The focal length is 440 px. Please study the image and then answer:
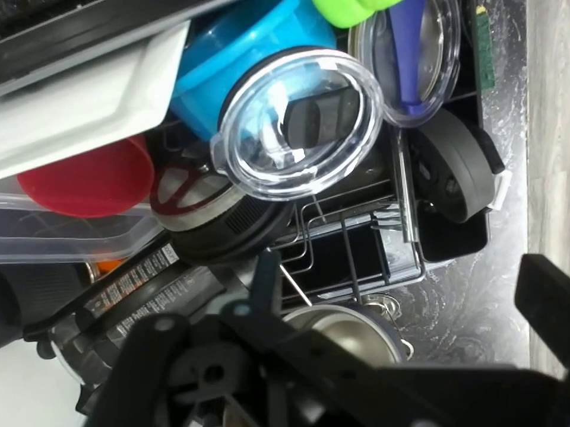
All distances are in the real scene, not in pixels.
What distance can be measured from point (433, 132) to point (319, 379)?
207 millimetres

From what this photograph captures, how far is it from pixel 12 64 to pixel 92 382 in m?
0.254

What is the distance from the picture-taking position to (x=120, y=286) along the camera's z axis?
38.5 centimetres

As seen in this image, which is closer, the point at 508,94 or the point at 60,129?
the point at 60,129

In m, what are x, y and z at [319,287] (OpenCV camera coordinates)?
(0.036, 0.075, 0.443)

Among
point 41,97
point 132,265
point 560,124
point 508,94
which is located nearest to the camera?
point 41,97

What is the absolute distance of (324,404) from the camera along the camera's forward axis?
82mm

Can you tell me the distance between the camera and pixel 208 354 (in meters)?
0.113

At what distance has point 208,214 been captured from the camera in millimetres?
273

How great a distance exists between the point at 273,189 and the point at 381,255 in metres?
0.229

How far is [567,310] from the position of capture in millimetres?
123

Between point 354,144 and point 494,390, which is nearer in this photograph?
point 494,390

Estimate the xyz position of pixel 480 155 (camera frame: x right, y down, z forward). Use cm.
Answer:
(11.5, -3.4, 24.7)

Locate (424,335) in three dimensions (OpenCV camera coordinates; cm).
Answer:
(26.9, 23.6, 82.2)

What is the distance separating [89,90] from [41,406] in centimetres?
42.3

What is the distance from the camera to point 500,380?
8.8cm

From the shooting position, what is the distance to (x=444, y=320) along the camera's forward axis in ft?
2.572

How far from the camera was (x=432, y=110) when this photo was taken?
0.261 meters

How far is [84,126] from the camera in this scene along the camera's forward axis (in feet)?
0.729

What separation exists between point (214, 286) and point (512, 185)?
0.402m

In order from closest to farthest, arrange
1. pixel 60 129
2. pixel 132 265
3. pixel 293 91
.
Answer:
pixel 293 91
pixel 60 129
pixel 132 265

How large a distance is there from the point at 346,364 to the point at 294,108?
150mm

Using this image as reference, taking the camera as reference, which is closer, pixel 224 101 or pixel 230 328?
pixel 230 328
